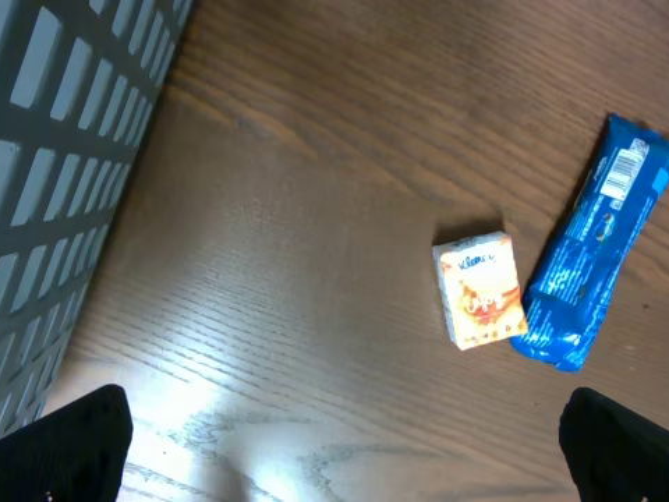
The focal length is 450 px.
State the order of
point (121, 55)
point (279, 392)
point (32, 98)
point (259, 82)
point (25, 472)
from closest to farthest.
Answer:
point (25, 472)
point (32, 98)
point (121, 55)
point (259, 82)
point (279, 392)

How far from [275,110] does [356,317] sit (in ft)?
0.52

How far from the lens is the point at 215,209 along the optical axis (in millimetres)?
314

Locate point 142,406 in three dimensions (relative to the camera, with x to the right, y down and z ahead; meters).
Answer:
(-0.136, 0.111, 0.323)

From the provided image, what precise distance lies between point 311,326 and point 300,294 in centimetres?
2.5

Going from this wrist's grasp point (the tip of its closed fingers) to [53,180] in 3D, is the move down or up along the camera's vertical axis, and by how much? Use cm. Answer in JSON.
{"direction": "up", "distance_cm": 6.2}

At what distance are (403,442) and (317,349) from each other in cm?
10.3

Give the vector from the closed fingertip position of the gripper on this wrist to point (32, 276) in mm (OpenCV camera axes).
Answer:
(-128, -23, 97)

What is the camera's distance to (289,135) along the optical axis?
1.033 feet

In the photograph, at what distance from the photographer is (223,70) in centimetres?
30.5

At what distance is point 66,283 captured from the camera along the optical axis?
0.25m

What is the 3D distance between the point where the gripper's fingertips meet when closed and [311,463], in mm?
279

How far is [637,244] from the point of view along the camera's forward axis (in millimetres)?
355

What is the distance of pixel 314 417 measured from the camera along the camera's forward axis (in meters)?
0.34

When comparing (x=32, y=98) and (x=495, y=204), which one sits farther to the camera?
(x=495, y=204)

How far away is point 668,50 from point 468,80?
0.16 metres

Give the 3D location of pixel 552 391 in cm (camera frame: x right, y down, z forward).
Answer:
(17.6, 11.3, 36.0)

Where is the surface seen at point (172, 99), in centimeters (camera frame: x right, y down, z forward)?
(-10.8, -10.1, 30.4)

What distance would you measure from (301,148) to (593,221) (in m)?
0.21

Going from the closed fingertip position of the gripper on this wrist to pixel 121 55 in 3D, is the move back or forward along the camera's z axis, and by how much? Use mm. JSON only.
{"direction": "forward", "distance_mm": 108}

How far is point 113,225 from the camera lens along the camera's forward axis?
308 mm

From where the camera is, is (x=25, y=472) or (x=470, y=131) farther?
(x=470, y=131)

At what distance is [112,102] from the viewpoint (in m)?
0.21

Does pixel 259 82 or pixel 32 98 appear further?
pixel 259 82

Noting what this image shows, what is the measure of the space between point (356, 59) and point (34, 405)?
29.8 centimetres

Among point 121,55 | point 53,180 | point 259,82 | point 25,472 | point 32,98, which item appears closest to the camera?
point 25,472

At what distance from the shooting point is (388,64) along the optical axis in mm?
317
